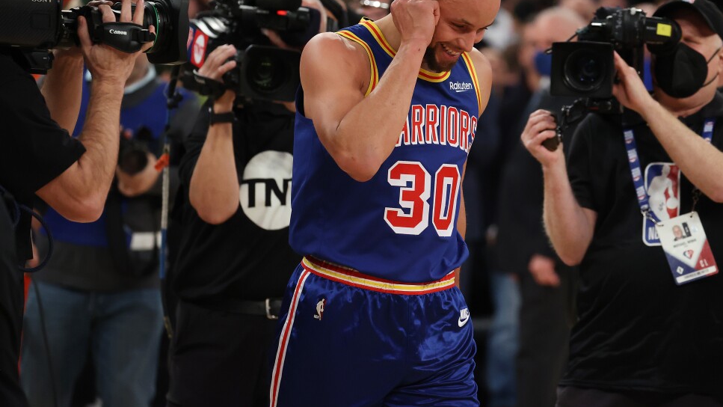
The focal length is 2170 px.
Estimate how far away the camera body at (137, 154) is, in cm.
902.3
